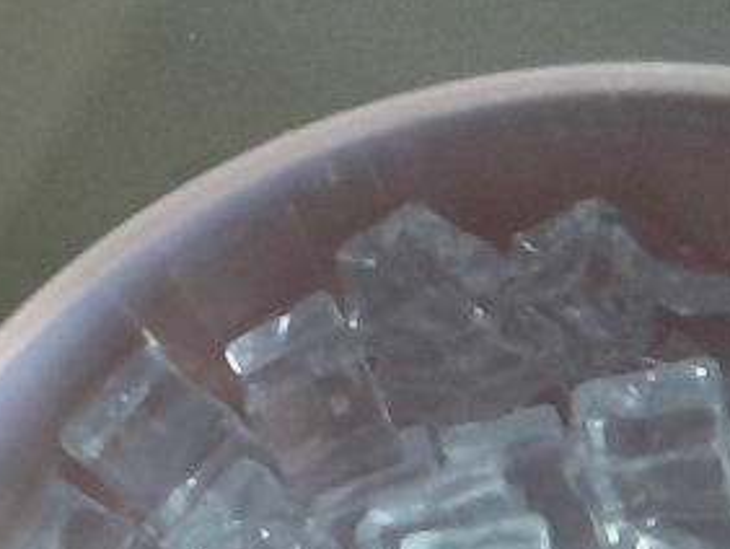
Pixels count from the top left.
What's the camera depth reading for pixel (363, 161), in millimeters? Number only.
Answer: 148
Is pixel (625, 200) out past 80mm from the camera? Answer yes or no.
Answer: yes
how far away is pixel (433, 81) from the camera in this shot
In millimeters, please. Number only.
Answer: 236
What distance separates pixel (141, 53) from the camera, in millimeters? Number only.
Answer: 231
What is the distance between pixel (141, 53) and pixel (172, 262), measured point to point, in millimeters? Number only.
Answer: 94
In this picture, how far from the camera is pixel (172, 262), in millimeters? Number only.
Answer: 149
